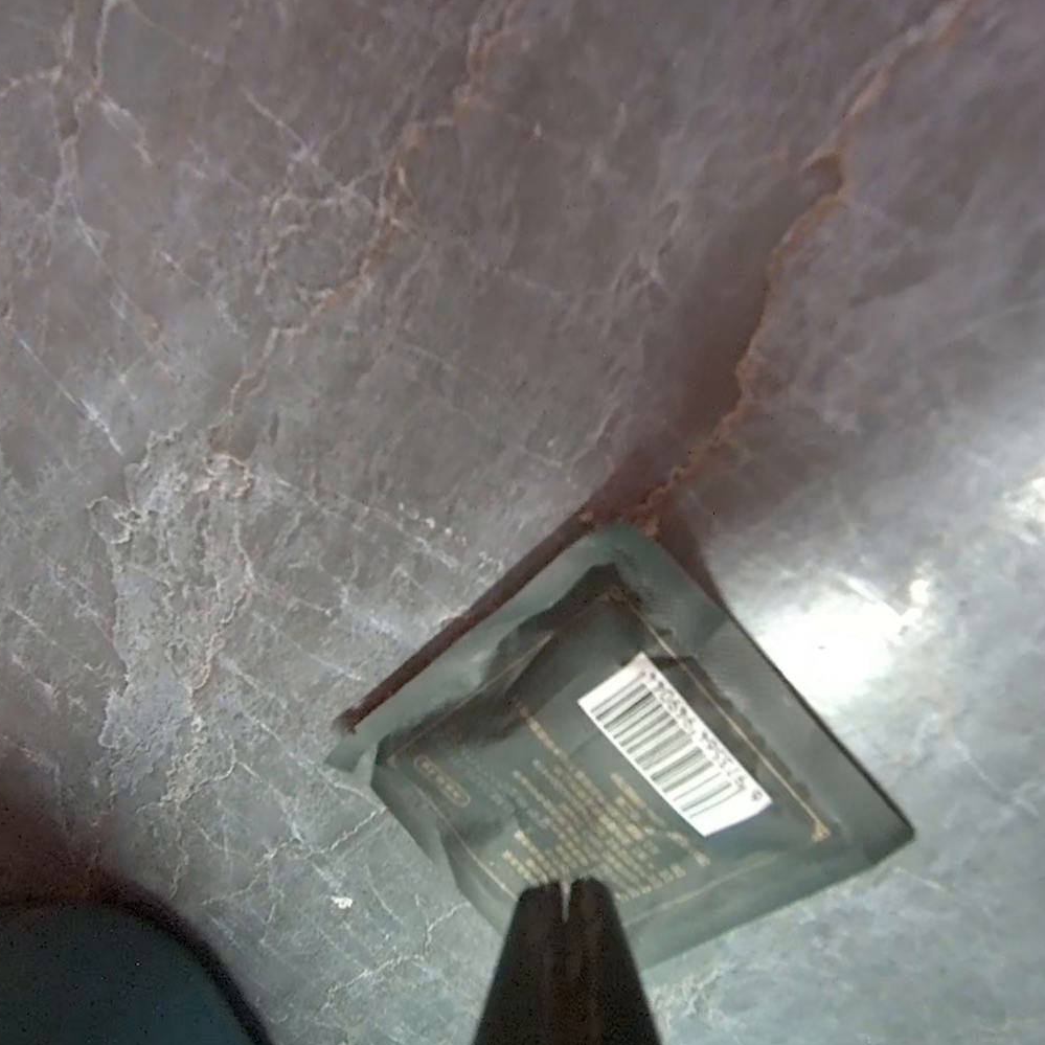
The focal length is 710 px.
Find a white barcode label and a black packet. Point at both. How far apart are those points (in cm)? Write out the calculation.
White barcode label: pixel (636, 707), depth ~ 12.9 cm
Black packet: pixel (524, 798), depth ~ 14.7 cm
Offset in the image plane ~ 3.0 cm
Depth offset = 14.7 - 12.9 = 1.8 cm
Distance = sqrt(offset in the image plane**2 + depth offset**2) = sqrt(3.0**2 + 1.8**2) = 3.5 cm
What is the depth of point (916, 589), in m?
0.112
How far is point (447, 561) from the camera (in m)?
0.135
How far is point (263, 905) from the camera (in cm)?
19.1
